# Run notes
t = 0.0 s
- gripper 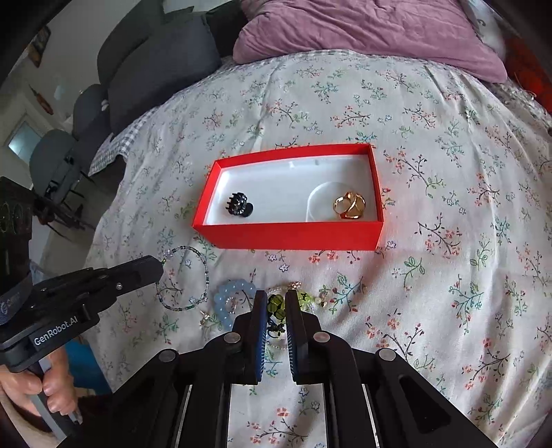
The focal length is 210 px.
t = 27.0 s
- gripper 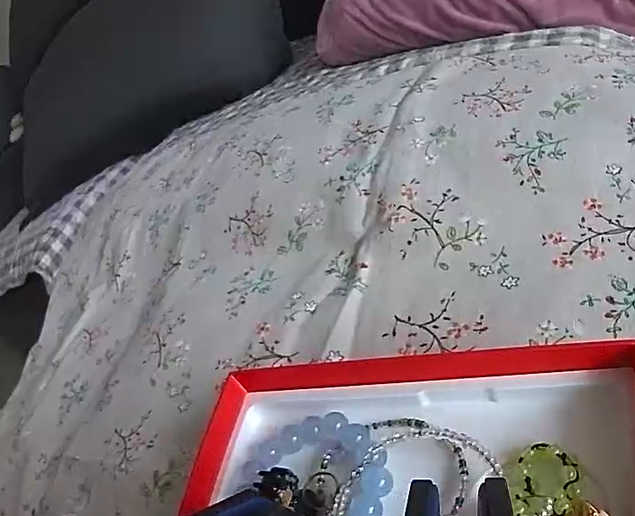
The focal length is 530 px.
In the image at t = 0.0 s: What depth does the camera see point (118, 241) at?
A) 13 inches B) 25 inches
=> A
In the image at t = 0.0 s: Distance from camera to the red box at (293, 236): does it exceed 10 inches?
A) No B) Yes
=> A
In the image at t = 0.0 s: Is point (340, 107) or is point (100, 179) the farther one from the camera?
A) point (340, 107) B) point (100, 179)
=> B
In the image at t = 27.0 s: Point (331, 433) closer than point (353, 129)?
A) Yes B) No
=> A
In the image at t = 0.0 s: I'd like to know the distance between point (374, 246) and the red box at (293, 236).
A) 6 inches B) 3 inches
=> B
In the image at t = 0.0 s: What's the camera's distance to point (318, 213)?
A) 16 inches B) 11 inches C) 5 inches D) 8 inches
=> D
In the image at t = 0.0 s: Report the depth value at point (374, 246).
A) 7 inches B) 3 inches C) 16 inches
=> A
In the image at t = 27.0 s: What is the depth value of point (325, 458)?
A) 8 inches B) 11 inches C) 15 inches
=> A
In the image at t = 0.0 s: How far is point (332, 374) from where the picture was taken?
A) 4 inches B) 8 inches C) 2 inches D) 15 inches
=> C
